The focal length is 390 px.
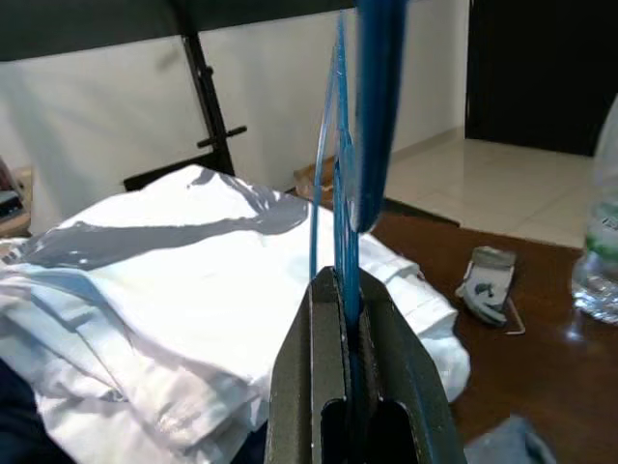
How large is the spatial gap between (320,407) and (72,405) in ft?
0.76

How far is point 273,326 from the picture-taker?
8.85 inches

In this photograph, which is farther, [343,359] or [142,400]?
[142,400]

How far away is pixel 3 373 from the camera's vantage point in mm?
253

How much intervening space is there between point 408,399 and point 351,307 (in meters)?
0.02

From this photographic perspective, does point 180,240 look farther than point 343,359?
Yes

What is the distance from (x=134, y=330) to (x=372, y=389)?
20.4 centimetres

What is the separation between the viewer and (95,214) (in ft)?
1.08

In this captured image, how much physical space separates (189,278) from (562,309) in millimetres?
374

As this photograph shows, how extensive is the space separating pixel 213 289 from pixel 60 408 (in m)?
0.11

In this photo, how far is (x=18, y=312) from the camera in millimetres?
260

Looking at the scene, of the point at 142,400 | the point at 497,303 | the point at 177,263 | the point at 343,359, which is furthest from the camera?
the point at 497,303

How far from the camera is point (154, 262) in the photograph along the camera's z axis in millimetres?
262

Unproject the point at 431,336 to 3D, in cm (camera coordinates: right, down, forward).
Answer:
(8.4, 7.7, 26.1)

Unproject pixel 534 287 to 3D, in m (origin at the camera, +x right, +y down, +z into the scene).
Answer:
(0.255, 0.073, 0.430)

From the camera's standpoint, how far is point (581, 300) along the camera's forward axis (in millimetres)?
386

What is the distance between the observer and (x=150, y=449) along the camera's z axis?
0.694 feet

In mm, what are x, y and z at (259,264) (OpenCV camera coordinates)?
(-33, 29, 270)

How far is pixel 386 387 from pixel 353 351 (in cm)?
1.4

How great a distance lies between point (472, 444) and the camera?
0.26 metres

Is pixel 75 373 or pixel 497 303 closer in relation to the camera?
pixel 75 373

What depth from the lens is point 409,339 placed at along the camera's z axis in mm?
76

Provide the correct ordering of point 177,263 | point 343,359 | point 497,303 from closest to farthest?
point 343,359, point 177,263, point 497,303
